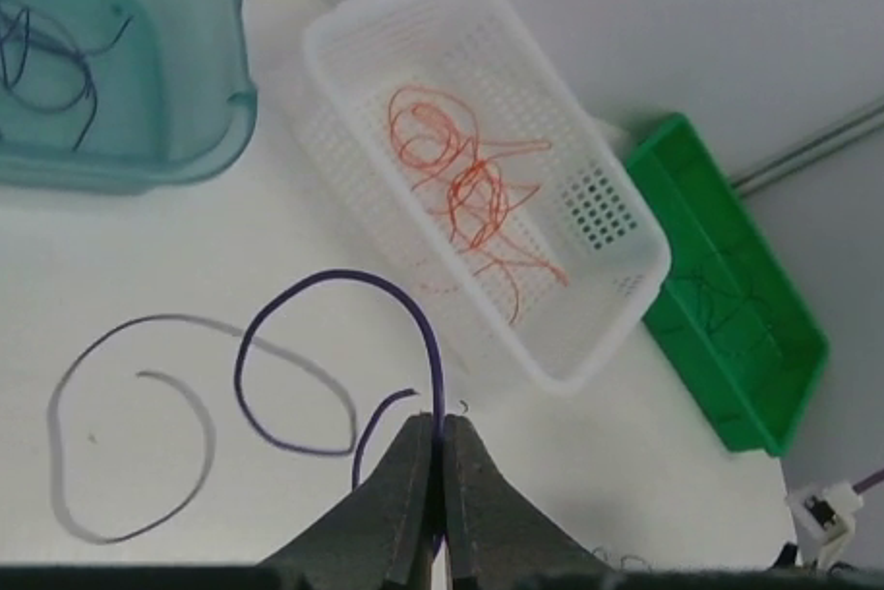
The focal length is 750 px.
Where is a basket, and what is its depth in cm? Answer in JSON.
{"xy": [550, 289], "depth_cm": 75.8}
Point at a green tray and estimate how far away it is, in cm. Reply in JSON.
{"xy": [743, 343], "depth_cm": 96.6}
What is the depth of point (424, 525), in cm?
8.7
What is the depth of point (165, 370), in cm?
52.4
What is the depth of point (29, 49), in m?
0.537
